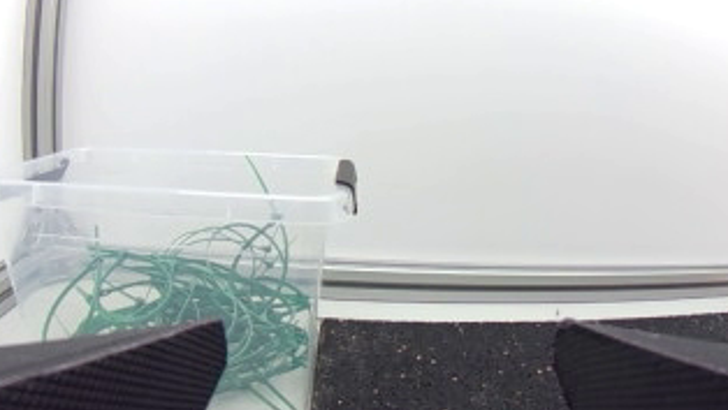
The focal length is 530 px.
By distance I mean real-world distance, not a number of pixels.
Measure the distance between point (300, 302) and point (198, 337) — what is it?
23.5 cm

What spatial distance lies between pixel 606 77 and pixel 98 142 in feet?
2.119

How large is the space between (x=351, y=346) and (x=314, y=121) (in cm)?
26.9

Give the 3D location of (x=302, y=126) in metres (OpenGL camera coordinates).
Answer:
(-0.072, 0.092, -0.607)

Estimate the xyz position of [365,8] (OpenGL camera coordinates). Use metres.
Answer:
(0.000, 0.226, -0.576)

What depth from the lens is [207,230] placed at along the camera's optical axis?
31.1 centimetres

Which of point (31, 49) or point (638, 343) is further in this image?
point (31, 49)

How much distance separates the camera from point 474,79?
0.598m

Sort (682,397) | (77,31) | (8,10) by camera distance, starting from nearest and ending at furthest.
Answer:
1. (682,397)
2. (8,10)
3. (77,31)

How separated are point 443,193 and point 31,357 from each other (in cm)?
58.6

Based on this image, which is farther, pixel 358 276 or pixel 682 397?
pixel 358 276

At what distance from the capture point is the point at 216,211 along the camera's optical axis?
30.3 cm

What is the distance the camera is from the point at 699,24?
583 millimetres

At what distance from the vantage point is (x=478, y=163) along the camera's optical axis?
62.2cm

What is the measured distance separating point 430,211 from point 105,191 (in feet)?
1.352

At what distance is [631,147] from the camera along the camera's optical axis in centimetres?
62.1

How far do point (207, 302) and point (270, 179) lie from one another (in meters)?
0.163

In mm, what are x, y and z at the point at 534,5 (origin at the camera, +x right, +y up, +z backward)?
(203, 240, -577)

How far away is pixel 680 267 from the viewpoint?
2.108 ft

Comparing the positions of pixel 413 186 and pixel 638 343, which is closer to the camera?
pixel 638 343

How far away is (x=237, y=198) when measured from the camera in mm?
301

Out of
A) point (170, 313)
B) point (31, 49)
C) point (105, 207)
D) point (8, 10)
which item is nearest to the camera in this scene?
point (105, 207)

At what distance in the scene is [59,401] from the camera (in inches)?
2.39
